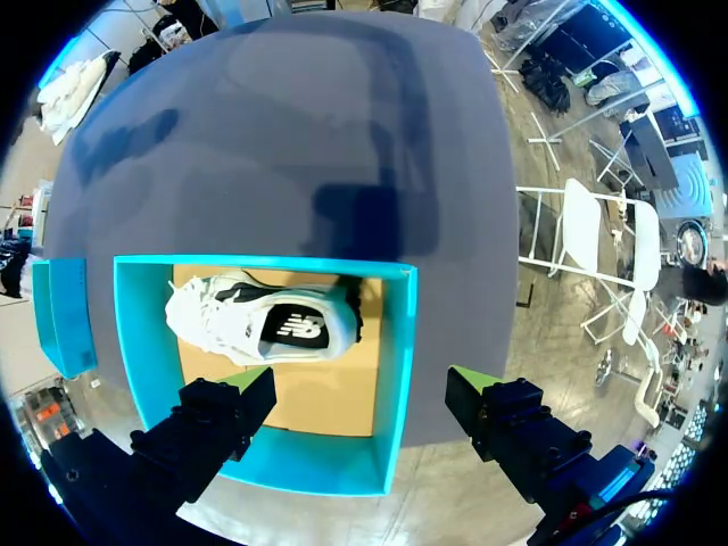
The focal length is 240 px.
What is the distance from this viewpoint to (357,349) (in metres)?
0.34

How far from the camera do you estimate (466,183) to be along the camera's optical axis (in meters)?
0.34

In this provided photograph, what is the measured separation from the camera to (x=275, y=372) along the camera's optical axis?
0.34m

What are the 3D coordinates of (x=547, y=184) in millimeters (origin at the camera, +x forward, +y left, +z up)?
(1157, -1234, 624)

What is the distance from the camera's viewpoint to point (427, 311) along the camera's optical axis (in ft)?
1.15

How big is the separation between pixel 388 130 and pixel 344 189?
5.02 inches

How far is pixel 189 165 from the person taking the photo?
1.033ft

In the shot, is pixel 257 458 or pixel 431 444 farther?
pixel 431 444

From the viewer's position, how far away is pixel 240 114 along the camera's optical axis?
0.32 meters

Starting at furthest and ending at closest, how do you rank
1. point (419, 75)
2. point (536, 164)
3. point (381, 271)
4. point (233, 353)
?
1. point (536, 164)
2. point (419, 75)
3. point (233, 353)
4. point (381, 271)

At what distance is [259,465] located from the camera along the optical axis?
0.24 m

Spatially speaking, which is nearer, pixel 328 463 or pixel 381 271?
pixel 381 271

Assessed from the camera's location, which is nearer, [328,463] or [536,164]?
[328,463]

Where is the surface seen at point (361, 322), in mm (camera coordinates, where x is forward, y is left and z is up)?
(332, 1, -61)

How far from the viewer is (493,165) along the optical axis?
1.131 feet

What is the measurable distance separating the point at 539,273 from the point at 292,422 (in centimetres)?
150.9

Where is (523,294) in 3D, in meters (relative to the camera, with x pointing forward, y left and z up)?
(1.192, -0.956, -0.092)

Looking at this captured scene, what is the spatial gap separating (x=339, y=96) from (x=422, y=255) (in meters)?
0.31

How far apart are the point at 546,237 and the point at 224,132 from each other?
1659mm

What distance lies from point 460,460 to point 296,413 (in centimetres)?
162.3

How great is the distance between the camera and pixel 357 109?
32.7cm

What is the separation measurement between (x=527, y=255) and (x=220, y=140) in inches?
59.04

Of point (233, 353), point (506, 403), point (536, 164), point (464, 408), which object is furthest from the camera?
point (536, 164)
